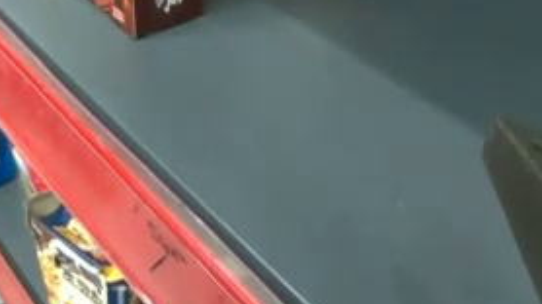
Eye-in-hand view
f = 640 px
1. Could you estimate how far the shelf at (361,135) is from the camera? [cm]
29.2 cm.
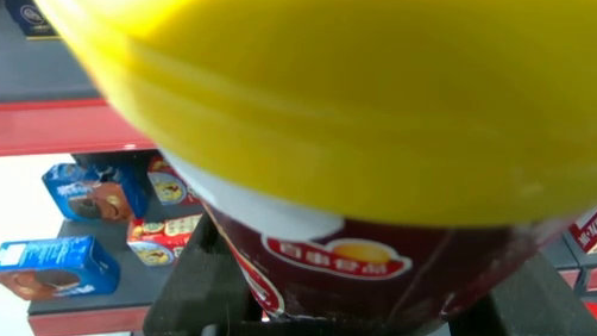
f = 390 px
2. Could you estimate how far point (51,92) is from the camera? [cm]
28.8 cm.
